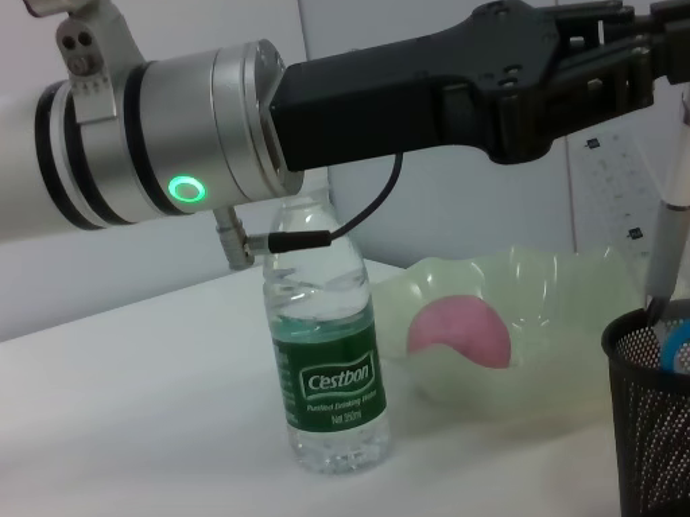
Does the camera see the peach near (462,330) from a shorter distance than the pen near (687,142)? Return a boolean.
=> false
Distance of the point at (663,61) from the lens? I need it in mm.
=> I'd say 280 mm.
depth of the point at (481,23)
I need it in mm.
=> It's roughly 309 mm from the lens.
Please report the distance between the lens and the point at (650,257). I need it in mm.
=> 357 mm, roughly.
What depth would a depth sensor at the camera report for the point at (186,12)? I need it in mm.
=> Maybe 854 mm.
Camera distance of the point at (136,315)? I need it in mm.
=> Close to 827 mm.
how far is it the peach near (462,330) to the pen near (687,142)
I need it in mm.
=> I'd say 226 mm.
